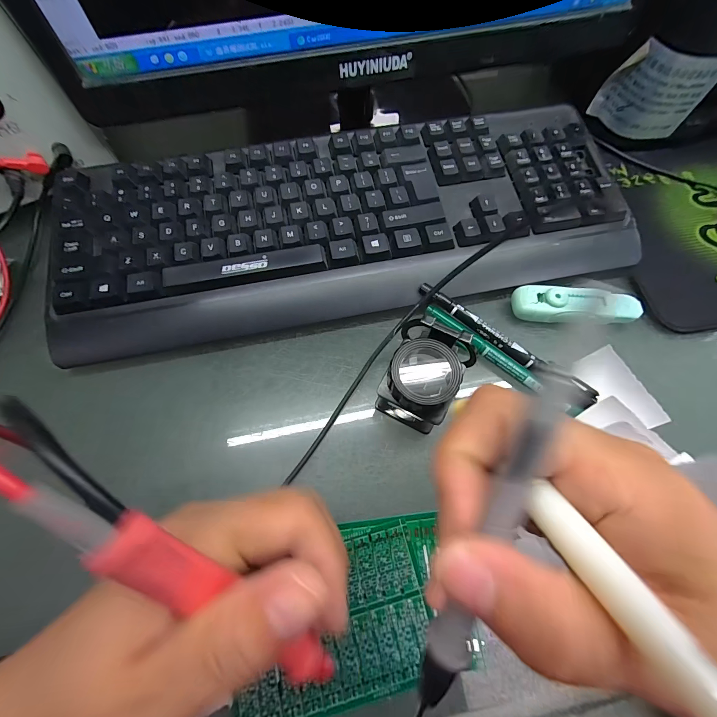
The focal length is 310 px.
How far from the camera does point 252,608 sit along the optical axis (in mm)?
80

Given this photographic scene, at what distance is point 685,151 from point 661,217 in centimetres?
10.0

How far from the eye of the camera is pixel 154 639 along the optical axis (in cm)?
8.5

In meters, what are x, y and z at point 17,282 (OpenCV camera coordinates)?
(-0.276, -0.061, 0.254)

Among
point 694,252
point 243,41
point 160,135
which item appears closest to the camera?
point 243,41

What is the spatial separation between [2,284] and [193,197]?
0.168 m

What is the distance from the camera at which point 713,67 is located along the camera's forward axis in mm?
248

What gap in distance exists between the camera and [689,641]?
0.060 metres

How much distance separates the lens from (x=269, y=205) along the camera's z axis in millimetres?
236

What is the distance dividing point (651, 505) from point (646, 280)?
25.3 centimetres

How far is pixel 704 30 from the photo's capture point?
0.237 m

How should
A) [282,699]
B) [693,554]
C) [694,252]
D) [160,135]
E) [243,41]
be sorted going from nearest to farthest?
1. [693,554]
2. [282,699]
3. [243,41]
4. [694,252]
5. [160,135]

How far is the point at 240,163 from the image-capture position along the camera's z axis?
24.7cm

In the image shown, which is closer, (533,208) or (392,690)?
(392,690)

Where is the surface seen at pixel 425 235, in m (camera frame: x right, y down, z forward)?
(0.050, -0.091, 0.232)

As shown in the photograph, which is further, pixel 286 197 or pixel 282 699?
pixel 286 197

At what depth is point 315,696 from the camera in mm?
149

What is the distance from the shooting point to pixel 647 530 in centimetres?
7.5

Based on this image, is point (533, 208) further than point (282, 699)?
Yes

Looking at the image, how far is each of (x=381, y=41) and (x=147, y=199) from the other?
0.210m

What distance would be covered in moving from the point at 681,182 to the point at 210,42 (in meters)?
0.416

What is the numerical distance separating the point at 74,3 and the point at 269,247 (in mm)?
176

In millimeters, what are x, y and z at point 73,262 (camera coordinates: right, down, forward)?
(-200, -68, 220)
